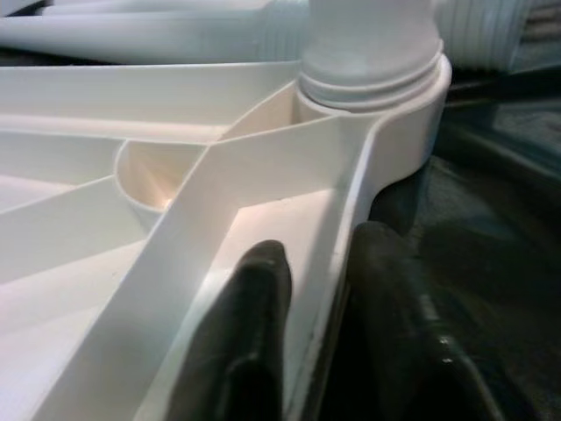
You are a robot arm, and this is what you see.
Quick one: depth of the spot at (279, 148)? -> 0.135 m
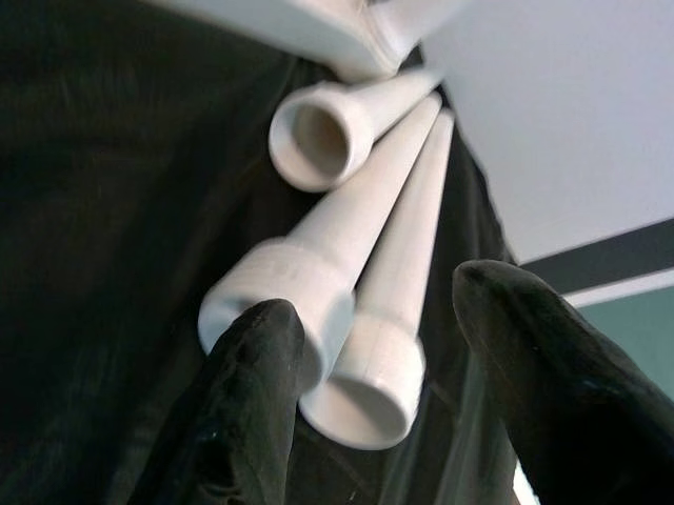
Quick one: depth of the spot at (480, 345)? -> 0.085 m
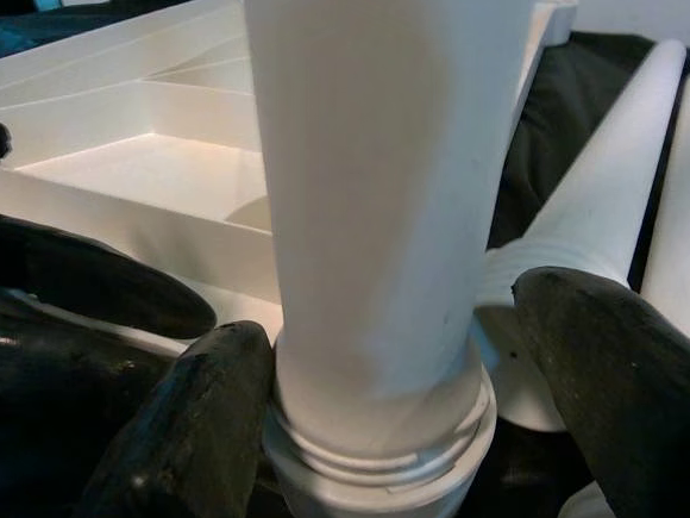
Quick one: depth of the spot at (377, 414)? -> 0.082 m
